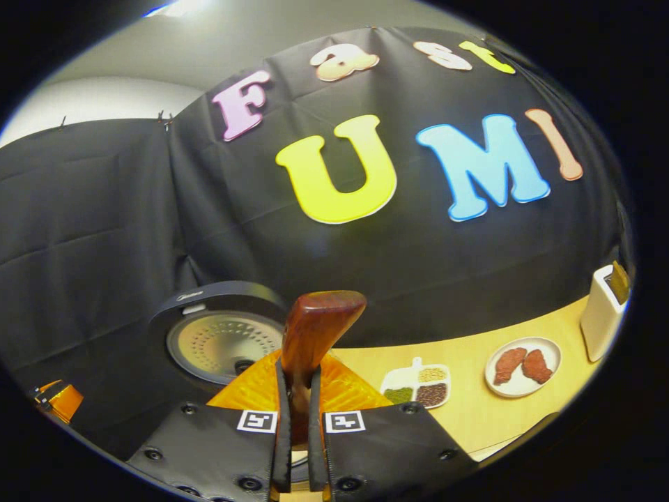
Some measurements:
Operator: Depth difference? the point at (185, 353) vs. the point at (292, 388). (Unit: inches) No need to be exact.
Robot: 6 in behind.
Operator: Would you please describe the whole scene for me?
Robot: A gripper with black and orange parts is holding something with a reddish-brown wooden end in front of a light wooden surface. On the surface are a plate of brown, meat-like pieces, a small divided dish with different fillings, and a white container near the right edge. Behind it all hangs a black cloth decorated with colourful letters.
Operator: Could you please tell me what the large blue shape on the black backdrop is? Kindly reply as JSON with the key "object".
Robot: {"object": "letter M"}
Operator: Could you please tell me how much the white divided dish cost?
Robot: I'm afraid the dish's price can't be told from this photo.
